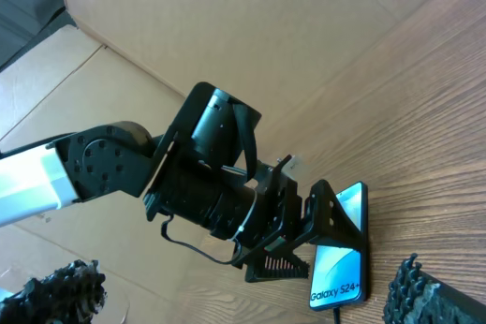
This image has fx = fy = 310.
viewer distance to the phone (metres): 0.329
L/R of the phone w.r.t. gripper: right
